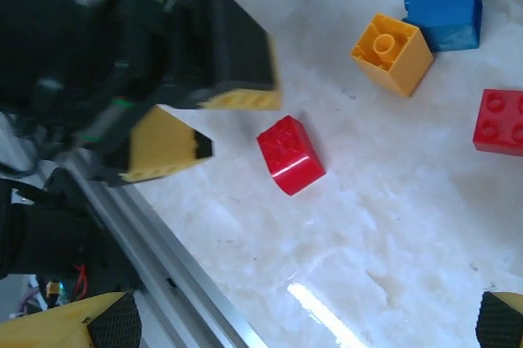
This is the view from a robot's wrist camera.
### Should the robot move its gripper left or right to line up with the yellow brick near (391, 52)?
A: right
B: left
A

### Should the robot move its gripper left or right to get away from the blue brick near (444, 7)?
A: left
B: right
A

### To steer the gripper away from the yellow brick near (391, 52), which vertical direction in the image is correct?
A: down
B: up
A

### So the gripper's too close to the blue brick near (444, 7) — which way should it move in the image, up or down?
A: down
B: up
A

